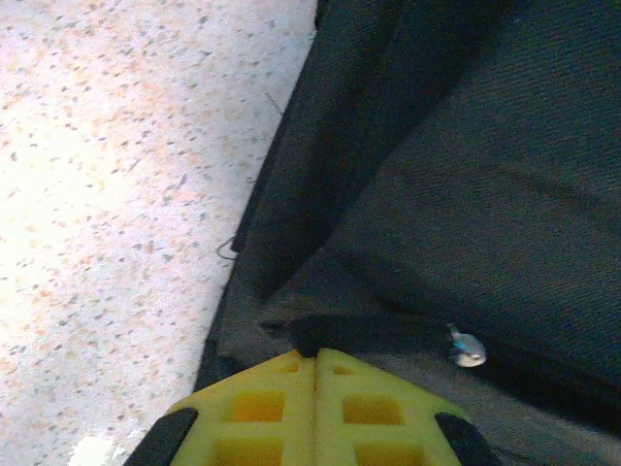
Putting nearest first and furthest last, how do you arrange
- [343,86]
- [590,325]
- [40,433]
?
[590,325]
[343,86]
[40,433]

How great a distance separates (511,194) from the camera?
0.329 ft

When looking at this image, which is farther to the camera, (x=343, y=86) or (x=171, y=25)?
(x=171, y=25)

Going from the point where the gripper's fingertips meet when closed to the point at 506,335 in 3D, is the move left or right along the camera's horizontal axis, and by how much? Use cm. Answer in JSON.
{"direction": "right", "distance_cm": 5.7}

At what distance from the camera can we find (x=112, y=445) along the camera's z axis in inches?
6.97

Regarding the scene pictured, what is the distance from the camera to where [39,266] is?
17.4cm

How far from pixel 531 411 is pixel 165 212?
166 millimetres

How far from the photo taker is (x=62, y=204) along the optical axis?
6.91 inches

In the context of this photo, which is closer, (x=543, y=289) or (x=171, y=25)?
(x=543, y=289)

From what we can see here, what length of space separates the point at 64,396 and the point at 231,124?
15.1 cm

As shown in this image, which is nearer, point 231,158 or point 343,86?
point 343,86

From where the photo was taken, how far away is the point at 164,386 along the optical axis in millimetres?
180

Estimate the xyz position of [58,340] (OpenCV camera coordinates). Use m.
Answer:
(-0.118, 0.050, 0.175)

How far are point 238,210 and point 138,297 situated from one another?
0.063 meters

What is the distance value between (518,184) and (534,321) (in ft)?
0.132

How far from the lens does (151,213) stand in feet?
0.592

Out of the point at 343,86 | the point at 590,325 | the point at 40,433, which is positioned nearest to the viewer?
the point at 590,325

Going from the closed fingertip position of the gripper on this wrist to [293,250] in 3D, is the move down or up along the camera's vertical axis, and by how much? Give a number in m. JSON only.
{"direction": "up", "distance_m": 0.028}

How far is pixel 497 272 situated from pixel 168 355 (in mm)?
150

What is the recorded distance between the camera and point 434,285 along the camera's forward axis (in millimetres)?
111

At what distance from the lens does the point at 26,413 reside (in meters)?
0.173

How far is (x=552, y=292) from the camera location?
0.342ft

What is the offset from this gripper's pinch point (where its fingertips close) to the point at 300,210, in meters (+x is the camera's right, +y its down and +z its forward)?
(-0.005, -0.042, 0.035)

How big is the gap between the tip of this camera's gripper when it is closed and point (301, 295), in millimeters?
22

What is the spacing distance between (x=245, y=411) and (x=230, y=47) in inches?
6.77

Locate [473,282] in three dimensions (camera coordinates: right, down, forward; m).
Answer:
(0.047, 0.014, 0.109)

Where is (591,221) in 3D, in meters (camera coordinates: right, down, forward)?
(0.075, -0.003, 0.100)
